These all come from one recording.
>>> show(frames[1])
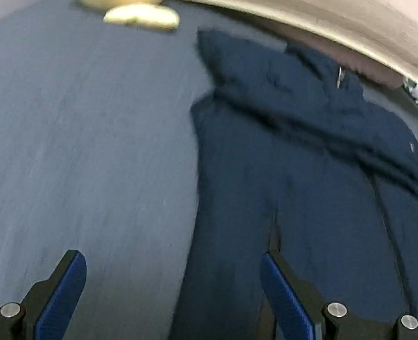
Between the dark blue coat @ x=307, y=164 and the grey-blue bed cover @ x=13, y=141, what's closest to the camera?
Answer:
the grey-blue bed cover
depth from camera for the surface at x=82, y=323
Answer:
~13.0 cm
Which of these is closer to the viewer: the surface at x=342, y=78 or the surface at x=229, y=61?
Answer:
the surface at x=229, y=61
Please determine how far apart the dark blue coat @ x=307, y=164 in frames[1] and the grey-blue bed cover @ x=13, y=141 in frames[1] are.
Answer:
~28.7 cm
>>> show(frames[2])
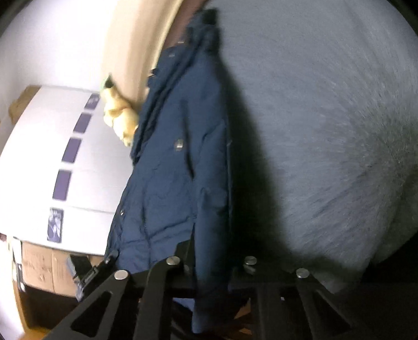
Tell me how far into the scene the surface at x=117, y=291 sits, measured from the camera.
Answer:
~4.9 cm
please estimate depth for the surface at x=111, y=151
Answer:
~166.8 cm
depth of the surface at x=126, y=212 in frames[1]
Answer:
~18.9 cm
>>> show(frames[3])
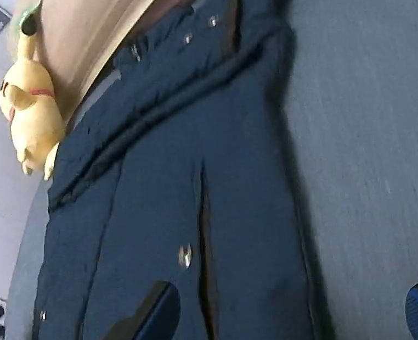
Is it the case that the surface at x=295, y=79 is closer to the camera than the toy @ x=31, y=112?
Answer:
yes
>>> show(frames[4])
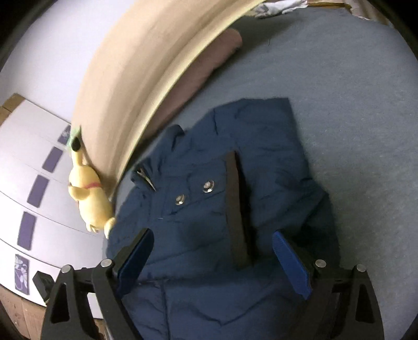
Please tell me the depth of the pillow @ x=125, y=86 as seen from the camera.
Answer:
~39.1 cm
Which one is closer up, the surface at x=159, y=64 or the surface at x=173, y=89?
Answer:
the surface at x=159, y=64
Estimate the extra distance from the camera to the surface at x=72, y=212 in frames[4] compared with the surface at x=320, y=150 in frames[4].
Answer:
~96.2 cm
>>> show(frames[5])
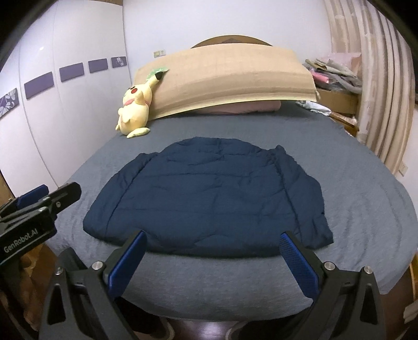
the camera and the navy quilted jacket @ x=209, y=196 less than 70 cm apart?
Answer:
yes
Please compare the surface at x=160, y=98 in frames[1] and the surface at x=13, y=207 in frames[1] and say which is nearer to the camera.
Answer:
the surface at x=13, y=207 in frames[1]
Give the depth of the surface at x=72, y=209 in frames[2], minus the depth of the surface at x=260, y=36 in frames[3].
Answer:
86.5 cm
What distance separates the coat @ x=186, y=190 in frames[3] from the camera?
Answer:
~27.2 cm
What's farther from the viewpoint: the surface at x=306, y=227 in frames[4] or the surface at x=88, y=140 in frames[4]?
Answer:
the surface at x=88, y=140 in frames[4]
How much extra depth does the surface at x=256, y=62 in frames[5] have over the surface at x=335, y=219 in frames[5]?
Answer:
~41.7 cm
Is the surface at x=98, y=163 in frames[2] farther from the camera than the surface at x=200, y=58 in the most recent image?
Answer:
yes
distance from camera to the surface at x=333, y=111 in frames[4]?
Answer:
~12.8 cm
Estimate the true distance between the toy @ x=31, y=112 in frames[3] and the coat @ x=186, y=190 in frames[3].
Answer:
~71.7 cm
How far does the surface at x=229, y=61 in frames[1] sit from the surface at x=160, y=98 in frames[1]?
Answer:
~10.5 cm
